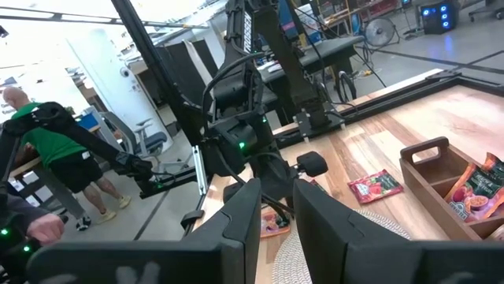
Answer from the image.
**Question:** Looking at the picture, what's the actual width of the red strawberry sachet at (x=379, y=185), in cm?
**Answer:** 7.3 cm wide.

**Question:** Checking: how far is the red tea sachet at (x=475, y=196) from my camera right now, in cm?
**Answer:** Depth: 30.0 cm.

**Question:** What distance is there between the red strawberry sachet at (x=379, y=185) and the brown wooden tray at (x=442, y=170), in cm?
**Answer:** About 9.7 cm apart.

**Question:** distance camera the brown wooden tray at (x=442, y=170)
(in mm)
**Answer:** Estimated at 407 mm.

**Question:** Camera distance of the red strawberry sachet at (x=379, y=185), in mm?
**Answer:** It's roughly 448 mm from the lens.

